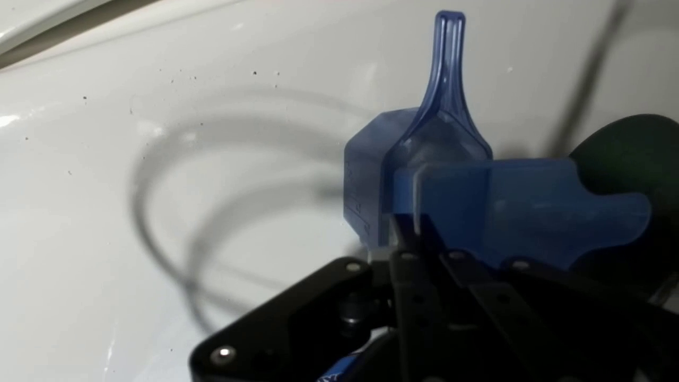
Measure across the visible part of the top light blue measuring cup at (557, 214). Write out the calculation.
Actual size ≈ 9.5 cm
Opposite edges: (412, 214), (650, 214)
Apparent size = 650 - 412 = 238 px
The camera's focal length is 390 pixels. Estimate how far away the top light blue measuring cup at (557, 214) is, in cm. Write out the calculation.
Depth = focal length * actual size / apparent size = 390 * 9.5 / 238 = 15.6 cm
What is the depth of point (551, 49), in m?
0.288
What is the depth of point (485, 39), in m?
0.266
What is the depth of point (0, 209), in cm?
18.9
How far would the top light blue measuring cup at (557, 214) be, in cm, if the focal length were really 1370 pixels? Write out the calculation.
Depth = focal length * actual size / apparent size = 1370 * 9.5 / 238 = 54.7 cm
